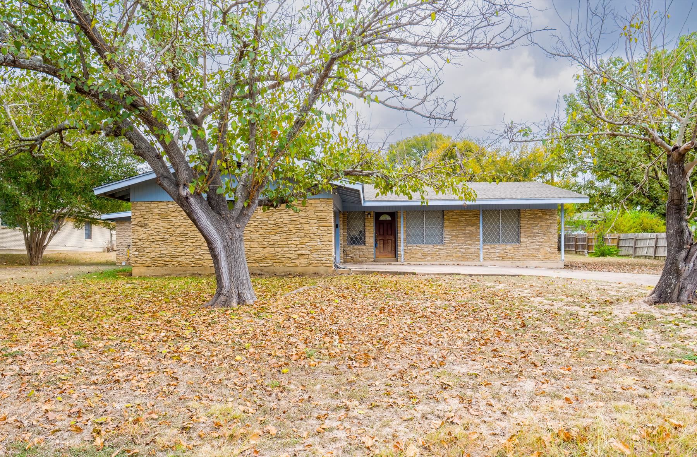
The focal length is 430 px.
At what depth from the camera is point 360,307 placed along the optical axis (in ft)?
25.0

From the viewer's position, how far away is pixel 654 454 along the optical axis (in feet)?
8.72

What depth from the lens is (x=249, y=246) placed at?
44.3 ft

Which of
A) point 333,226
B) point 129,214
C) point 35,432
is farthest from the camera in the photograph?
point 129,214

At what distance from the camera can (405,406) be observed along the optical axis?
348 centimetres

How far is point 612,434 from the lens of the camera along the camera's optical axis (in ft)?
9.48

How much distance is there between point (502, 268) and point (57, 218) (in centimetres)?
1865

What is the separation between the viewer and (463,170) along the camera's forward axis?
8508 mm

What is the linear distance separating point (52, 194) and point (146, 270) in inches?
307

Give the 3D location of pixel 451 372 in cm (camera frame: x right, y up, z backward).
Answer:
(102, -143, -430)

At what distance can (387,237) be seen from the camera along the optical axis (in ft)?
59.7

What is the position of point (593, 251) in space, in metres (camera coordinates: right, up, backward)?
(12.73, -1.21, -22.45)

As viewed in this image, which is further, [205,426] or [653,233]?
[653,233]

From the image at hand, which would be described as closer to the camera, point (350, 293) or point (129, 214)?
point (350, 293)

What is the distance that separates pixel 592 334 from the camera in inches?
219

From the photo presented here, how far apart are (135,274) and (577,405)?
1317cm

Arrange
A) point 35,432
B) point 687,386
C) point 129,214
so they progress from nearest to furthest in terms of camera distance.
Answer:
point 35,432, point 687,386, point 129,214

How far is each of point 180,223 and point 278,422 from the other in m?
11.4

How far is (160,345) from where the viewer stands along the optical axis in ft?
17.2

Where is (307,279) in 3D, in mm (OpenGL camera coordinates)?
(-1143, -1406, -11977)

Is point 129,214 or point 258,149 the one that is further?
point 129,214

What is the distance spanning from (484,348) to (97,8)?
728 centimetres

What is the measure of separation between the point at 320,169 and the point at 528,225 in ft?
37.3
